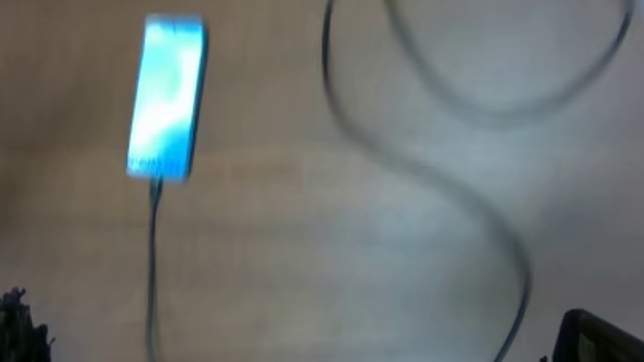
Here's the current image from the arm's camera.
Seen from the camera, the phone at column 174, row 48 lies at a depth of fifty-four centimetres.
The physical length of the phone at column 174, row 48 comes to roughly seventeen centimetres.
